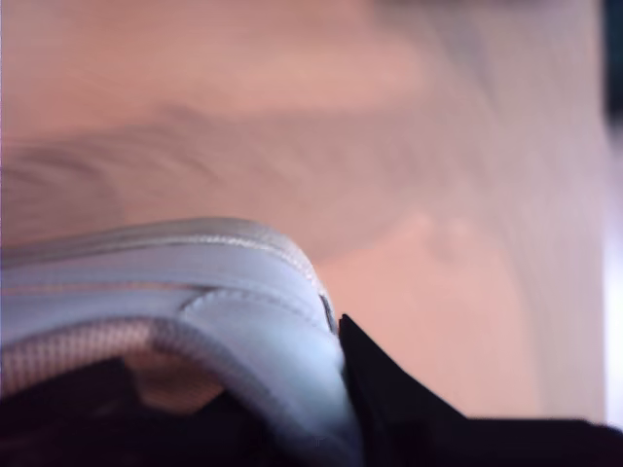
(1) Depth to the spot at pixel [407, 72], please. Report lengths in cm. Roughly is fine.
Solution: 28 cm
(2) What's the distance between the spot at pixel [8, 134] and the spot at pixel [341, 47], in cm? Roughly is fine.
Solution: 21 cm
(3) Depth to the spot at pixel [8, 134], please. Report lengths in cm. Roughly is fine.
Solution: 27 cm
